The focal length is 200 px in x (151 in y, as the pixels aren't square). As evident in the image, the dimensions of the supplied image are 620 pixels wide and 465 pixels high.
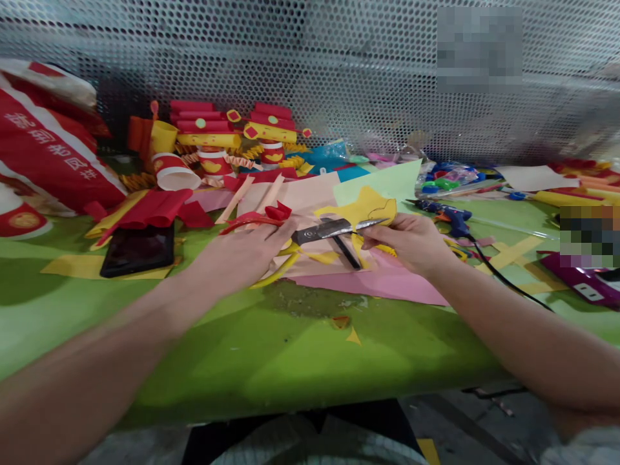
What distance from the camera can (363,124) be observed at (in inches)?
21.28

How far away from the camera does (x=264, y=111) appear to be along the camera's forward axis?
17.13 inches

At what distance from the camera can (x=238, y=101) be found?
43.2cm

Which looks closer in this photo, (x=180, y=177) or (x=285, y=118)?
(x=180, y=177)

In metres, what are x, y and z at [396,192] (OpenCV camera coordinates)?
(0.183, -0.110, 0.424)

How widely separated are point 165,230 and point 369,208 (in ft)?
1.026

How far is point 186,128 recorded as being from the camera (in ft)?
1.313

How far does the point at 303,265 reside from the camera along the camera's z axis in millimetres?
286

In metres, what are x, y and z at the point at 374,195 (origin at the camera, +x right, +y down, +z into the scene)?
(0.066, -0.051, 0.207)

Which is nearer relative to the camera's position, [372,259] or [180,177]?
[372,259]

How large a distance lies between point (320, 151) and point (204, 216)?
1.250 feet

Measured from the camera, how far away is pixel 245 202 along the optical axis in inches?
15.26

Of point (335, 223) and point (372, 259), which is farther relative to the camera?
point (372, 259)

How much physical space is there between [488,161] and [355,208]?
0.757 meters

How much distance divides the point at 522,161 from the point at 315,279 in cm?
94.8

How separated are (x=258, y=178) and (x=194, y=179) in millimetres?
133

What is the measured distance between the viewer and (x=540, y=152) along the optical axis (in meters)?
0.695

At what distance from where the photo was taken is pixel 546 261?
0.321 meters

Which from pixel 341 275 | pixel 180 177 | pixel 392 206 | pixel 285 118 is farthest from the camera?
pixel 285 118

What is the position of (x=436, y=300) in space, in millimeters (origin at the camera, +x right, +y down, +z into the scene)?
(164, 116, 256)

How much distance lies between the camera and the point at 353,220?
220mm

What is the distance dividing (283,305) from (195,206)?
28.3 cm

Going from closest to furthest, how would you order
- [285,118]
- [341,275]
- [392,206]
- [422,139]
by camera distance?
1. [392,206]
2. [341,275]
3. [285,118]
4. [422,139]
